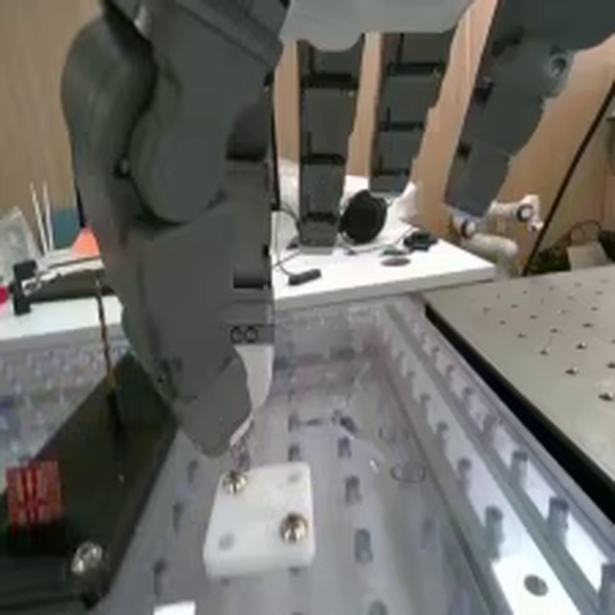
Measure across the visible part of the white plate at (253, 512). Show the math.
True span: about 5.7 cm
Edge pixels: (212, 512), (311, 512)
Span in pixels = 311 - 212 = 99 px
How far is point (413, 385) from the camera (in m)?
0.319
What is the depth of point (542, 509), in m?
0.190
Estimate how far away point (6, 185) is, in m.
2.517
